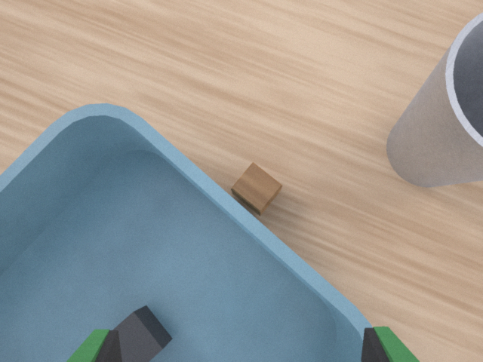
Prompt: What left-right shift would put the TCP in line with the cube at column 141, row 336 (centimeters)? Tell me briefly.
Response: I'd say 5.4 cm to the left.

Prompt: Please check if the fingers are aligned to the cup within 4 cm. Answer yes or no.
Response: no

Prompt: Would a 9 cm advance of the TCP along its approach vector fall short of the block at column 256, row 188? Answer yes or no.
Response: yes

Prompt: I need the distance between the fingertips and pixel column 158, row 342. In centimeters, please. Tell me briefly.
Response: I estimate 13.3 cm.

Prompt: If I'm looking through this camera, how far away is the cube at column 141, row 336 (centimeters)? Tell me briefly.
Response: That's 21.0 cm.

